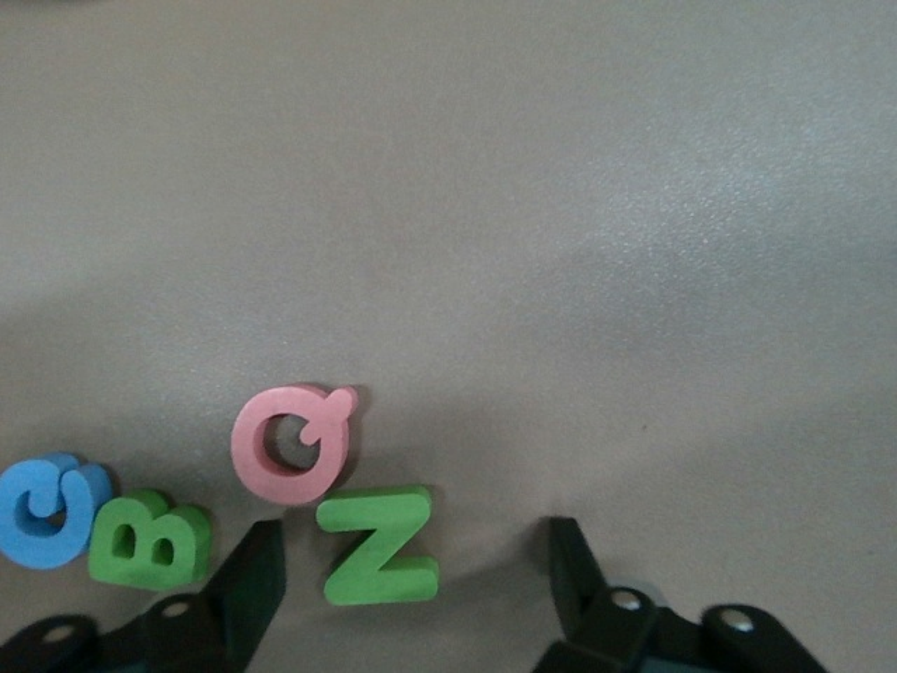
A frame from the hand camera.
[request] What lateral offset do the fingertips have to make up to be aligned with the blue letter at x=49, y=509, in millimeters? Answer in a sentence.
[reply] The lateral move that lines the hand up with the blue letter at x=49, y=509 is 104 millimeters to the left.
